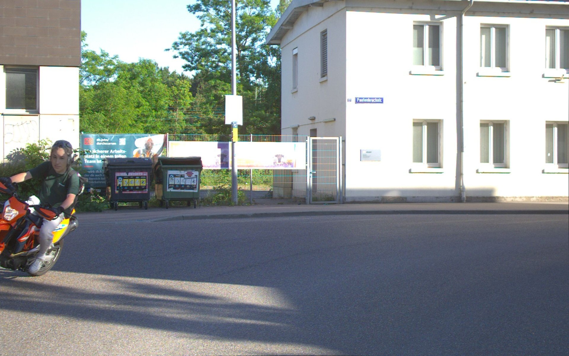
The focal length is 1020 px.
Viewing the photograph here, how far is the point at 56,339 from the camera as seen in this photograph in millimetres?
8456

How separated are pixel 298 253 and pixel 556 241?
21.1ft

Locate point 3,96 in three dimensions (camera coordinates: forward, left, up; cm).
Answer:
(2806, 771, 215)

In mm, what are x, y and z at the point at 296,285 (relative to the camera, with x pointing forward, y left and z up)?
(12493, -176, -1354)

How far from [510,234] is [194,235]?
22.8 feet

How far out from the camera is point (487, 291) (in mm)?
12494

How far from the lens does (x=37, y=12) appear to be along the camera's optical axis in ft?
92.7

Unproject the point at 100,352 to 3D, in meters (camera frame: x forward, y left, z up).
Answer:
(7.98, 1.43, -1.39)

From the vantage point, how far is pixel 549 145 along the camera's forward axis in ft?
106

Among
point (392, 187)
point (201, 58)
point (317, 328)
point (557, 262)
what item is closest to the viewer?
point (317, 328)

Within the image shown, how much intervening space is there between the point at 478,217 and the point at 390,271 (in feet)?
45.1

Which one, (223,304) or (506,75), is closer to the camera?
(223,304)

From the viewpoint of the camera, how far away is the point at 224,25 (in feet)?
216

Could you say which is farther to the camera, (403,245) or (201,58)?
(201,58)

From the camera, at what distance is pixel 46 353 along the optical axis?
7896 millimetres

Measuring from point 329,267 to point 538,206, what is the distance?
19.0 meters

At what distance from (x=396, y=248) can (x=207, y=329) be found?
29.6ft

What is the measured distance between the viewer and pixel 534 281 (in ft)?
44.6

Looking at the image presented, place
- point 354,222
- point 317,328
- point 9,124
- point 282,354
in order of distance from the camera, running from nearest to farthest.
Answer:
point 282,354 < point 317,328 < point 354,222 < point 9,124

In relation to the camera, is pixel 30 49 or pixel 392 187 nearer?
pixel 30 49

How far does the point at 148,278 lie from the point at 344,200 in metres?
20.0

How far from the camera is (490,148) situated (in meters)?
32.4

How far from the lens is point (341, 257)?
1593cm
